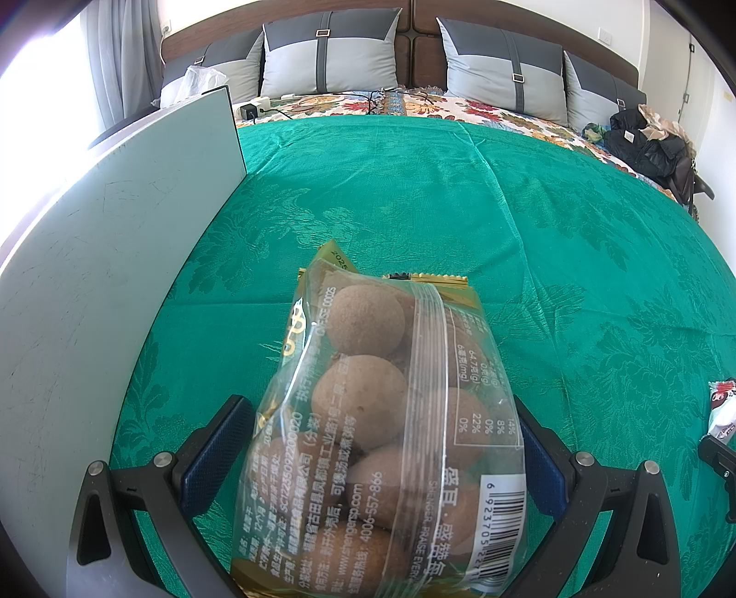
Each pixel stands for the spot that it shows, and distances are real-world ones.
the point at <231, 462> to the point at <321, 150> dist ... 29.2cm.
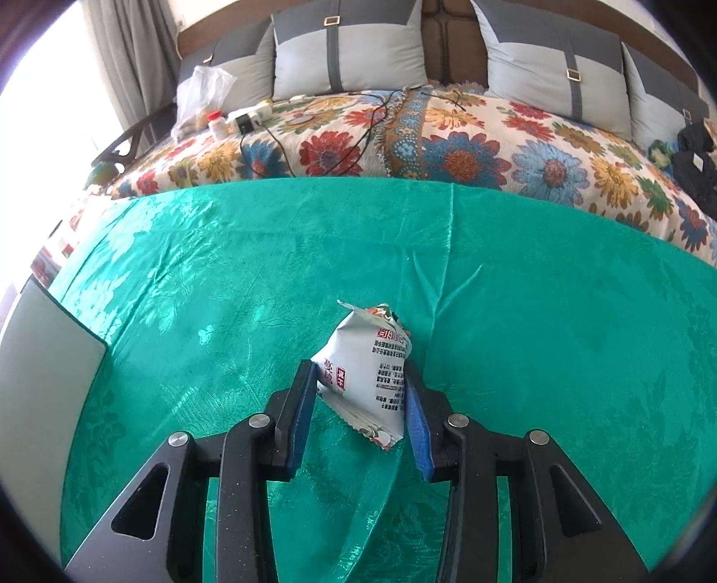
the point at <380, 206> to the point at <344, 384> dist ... 14.2cm.
